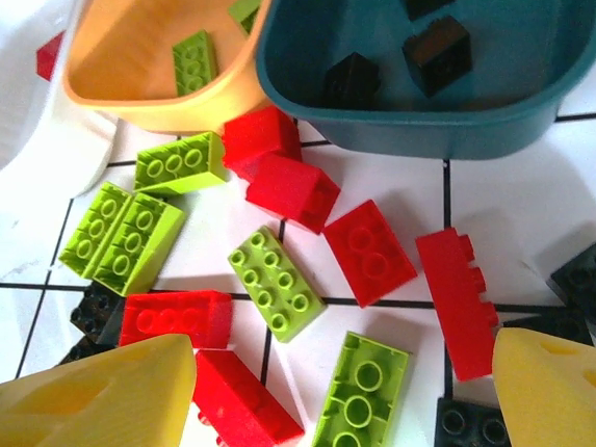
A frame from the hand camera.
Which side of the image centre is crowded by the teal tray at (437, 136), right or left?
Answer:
right
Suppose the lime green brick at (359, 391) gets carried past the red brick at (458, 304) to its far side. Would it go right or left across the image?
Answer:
right
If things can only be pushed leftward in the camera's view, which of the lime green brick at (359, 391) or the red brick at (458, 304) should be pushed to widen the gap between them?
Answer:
the lime green brick
